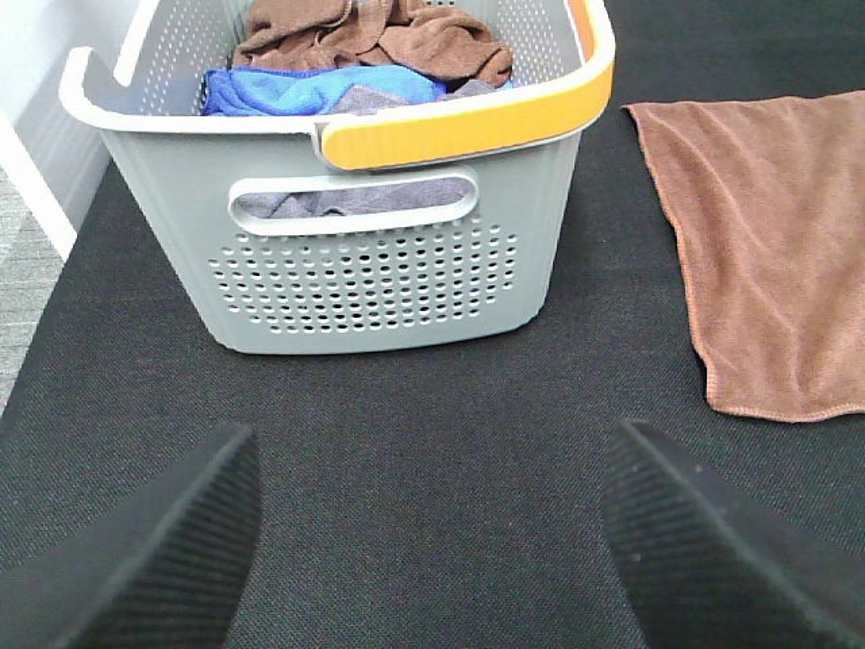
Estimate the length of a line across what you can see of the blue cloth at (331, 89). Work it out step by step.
Real span ≈ 18.5 cm
Edges: (207, 92), (444, 88)
Span in the image = √((444 − 207)² + (92 − 88)²) = 237 px
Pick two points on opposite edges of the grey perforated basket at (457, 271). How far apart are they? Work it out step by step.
Real span ≈ 22.5 cm
Edges: (125, 177), (571, 177)
Span in the image = 571 − 125 = 446 px
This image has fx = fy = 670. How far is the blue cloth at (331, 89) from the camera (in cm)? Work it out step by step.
Distance from the camera = focal length × real span ÷ span in the image = 670 × 18.5 ÷ 237 = 52.3 cm
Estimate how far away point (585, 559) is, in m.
0.352
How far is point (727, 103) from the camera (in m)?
0.602
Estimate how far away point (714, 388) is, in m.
0.405
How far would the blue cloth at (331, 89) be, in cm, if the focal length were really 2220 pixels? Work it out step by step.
Distance from the camera = focal length × real span ÷ span in the image = 2220 × 18.5 ÷ 237 = 173.3 cm
